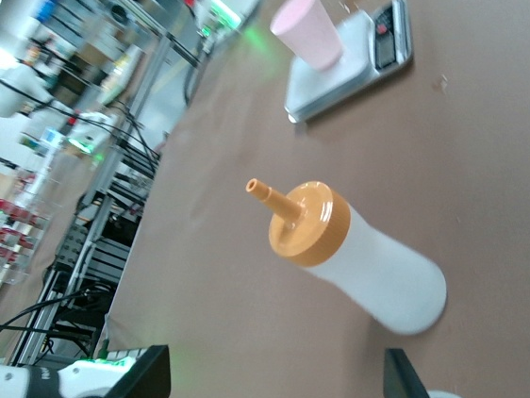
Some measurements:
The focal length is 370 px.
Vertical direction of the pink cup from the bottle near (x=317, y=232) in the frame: up
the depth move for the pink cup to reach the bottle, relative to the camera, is closer
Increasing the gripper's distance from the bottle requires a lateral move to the left.
